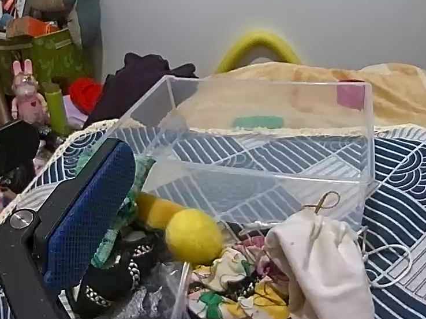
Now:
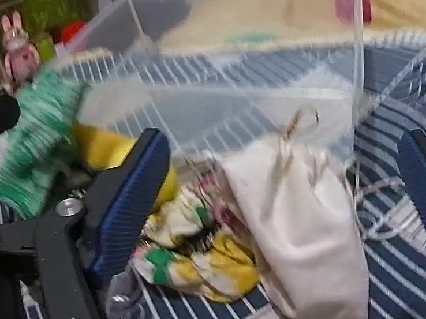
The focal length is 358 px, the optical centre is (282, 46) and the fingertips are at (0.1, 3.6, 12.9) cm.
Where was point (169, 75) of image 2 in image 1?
[203, 153]
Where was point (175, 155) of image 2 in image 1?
[217, 221]
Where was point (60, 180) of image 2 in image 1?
[120, 235]
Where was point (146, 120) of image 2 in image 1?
[185, 190]
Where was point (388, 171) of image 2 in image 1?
[387, 239]
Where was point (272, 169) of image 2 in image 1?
[309, 234]
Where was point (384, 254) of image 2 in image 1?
[383, 298]
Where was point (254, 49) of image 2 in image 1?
[274, 135]
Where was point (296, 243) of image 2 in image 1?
[326, 285]
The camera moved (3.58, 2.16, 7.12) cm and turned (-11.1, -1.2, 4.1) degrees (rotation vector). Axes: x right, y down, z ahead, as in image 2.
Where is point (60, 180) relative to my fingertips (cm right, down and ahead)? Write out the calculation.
In image 1: (120, 235)
Lens distortion: too large to triangulate
Depth by eye ~ 19.3 cm
Right of the camera ~ -14.8 cm
Down from the camera ~ 8.9 cm
Offset = (right, down, depth) - fingertips = (-14.8, 8.9, 19.3) - (0.1, 3.6, 12.9) = (-14.9, 5.3, 6.4) cm
Would closing now pinch that exact spot? no
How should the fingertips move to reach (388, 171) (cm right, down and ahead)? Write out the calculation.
In image 1: (387, 239)
Lens distortion: too large to triangulate
Depth by eye ~ 22.5 cm
Right of the camera ~ 7.2 cm
Down from the camera ~ 8.5 cm
Offset = (right, down, depth) - fingertips = (7.2, 8.5, 22.5) - (0.1, 3.6, 12.9) = (7.1, 4.9, 9.6) cm
Would closing now pinch that exact spot? no
